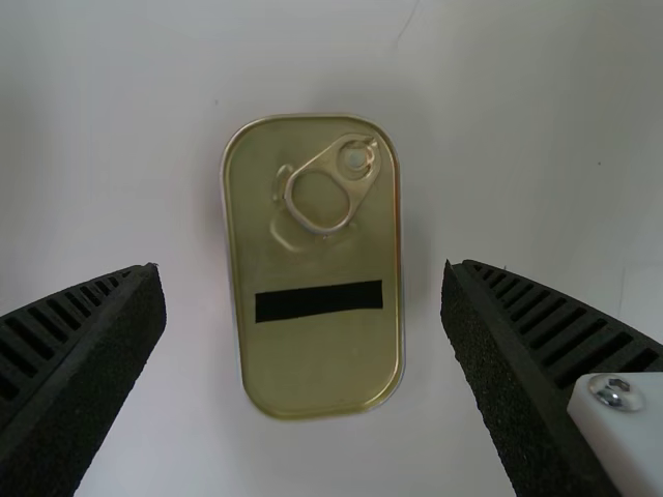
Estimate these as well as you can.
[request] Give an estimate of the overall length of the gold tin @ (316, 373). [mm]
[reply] 99 mm
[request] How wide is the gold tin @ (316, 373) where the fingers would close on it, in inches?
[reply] 2 in
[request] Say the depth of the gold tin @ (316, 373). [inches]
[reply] 5 in
